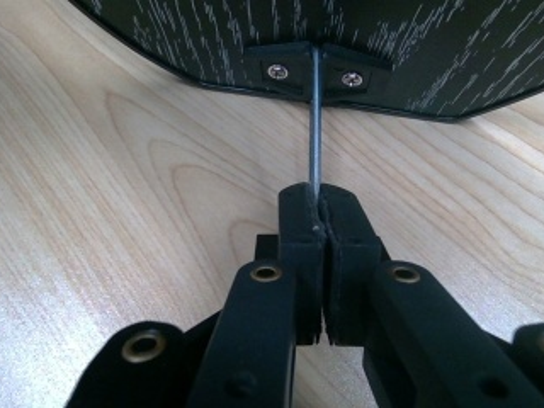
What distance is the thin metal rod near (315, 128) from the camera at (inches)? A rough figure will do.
4 inches

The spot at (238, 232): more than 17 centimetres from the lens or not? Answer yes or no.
No

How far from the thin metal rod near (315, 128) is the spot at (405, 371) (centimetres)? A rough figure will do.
6 centimetres

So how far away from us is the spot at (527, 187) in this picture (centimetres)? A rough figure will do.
12 centimetres

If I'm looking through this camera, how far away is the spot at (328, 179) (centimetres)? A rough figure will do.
12 centimetres

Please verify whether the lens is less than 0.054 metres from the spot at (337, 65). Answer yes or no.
No

